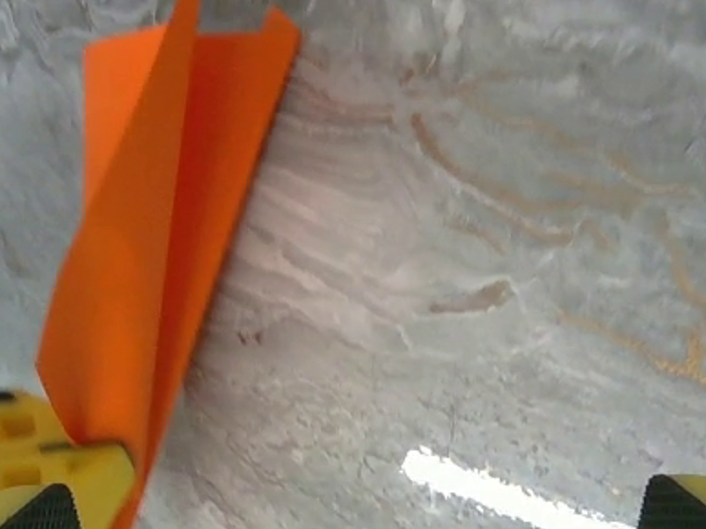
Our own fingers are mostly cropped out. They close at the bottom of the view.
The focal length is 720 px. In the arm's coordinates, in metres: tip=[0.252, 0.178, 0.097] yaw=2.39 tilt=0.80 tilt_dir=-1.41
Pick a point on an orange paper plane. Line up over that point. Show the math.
Orange paper plane: at (152, 163)
Where the gripper would land: (598, 402)
Offset right in the image ≈ -0.097 m
Offset up in the image ≈ 0.058 m
Image right, in the arm's axes = (cos(yaw), sin(yaw)) = (cos(2.39), sin(2.39)) = (-0.731, 0.683)
Image up, in the arm's axes = (-sin(yaw), cos(yaw)) = (-0.683, -0.731)
Move = offset right × image right + offset up × image up = -0.097 × (-0.731, 0.683) + 0.058 × (-0.683, -0.731) = (0.031, -0.109) m
Target = tip + move = (0.252, 0.178) + (0.031, -0.109) = (0.283, 0.069) m
Length of the move = √(0.031² + (-0.109)²) = 0.113 m
Lined up before moving (within 0.02 m)? 0.113 ≥ 0.02, so no
